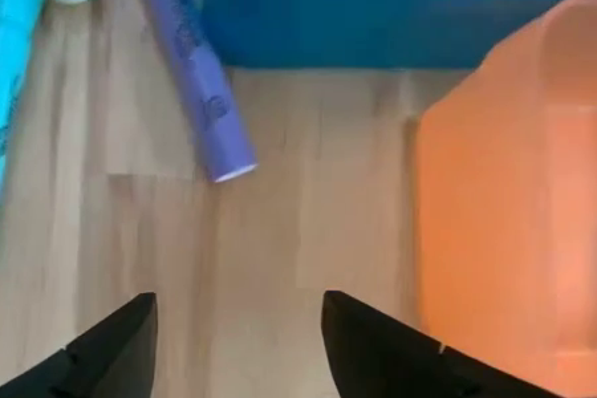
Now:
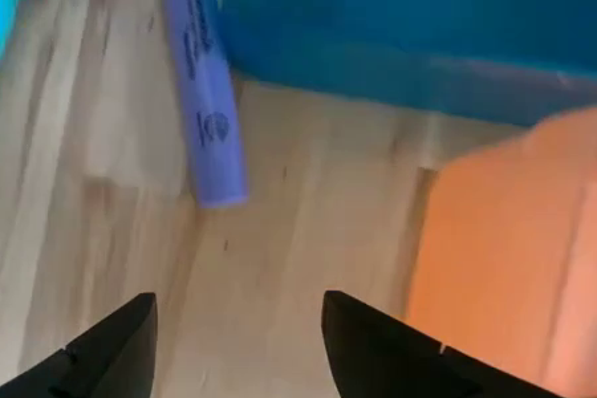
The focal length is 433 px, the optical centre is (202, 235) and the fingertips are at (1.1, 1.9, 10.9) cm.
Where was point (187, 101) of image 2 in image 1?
[187, 93]
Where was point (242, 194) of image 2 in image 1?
[250, 163]
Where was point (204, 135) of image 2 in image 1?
[208, 118]
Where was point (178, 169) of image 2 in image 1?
[188, 155]
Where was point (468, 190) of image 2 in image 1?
[447, 124]
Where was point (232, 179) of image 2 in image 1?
[239, 151]
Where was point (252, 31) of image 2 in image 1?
[233, 23]
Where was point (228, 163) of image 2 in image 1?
[233, 138]
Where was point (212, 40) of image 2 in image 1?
[200, 39]
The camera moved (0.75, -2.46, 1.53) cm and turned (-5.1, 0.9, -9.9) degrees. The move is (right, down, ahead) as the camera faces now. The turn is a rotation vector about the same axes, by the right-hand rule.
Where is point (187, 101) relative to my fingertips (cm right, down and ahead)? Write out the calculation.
Same point in image 1: (187, 93)
Lens distortion: small
With the camera's turn undone = (187, 93) rotated by (5.1, -0.9, 9.9) degrees = (208, 48)
Parallax in y = 48 - 101 = -53 px
Pixels from centre = 48 - 235 = -187 px
Depth = (focal length × move down - pixels from centre × move ahead) / parallax = (433 × (-2.46) - (-187) × 1.53) / (-53) = (-1065.18 - (-286.11)) / (-53) = -779.07 / (-53) = 14.7 cm
Right of the camera = (x - centre x) × depth / focal length = (187 - 202) × 14.7 / 433 = -0.5 cm
Down from the camera = (y - centre y) × depth / focal length = (101 - 235) × 14.7 / 433 = -4.5 cm
Offset = (right, down, depth) - fingertips = (-0.5, -4.5, 14.7) - (1.1, 1.9, 10.9) = (-1.6, -6.4, 3.8) cm
Between the fingers? no
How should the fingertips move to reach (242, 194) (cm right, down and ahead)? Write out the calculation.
Same point in image 1: (250, 163)
Lens distortion: small
With the camera's turn undone = (250, 163) rotated by (5.1, -0.9, 9.9) degrees = (259, 132)
Parallax in y = 132 - 194 = -62 px
Pixels from centre = 132 - 235 = -103 px
Depth = (focal length × move down - pixels from centre × move ahead) / parallax = (433 × (-2.46) - (-103) × 1.53) / (-62) = (-1065.18 - (-157.59)) / (-62) = -907.59 / (-62) = 14.6 cm
Right of the camera = (x - centre x) × depth / focal length = (242 - 202) × 14.6 / 433 = 1.3 cm
Down from the camera = (y - centre y) × depth / focal length = (194 - 235) × 14.6 / 433 = -1.4 cm
Offset = (right, down, depth) - fingertips = (1.3, -1.4, 14.6) - (1.1, 1.9, 10.9) = (0.2, -3.3, 3.7) cm
Between the fingers? no
